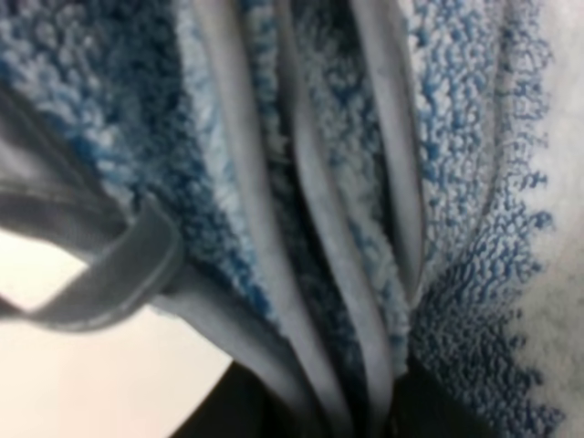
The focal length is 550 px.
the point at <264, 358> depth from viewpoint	3 in
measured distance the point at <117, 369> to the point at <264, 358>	6 in
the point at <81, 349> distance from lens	9 in
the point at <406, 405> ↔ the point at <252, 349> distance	1 in
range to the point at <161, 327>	8 in
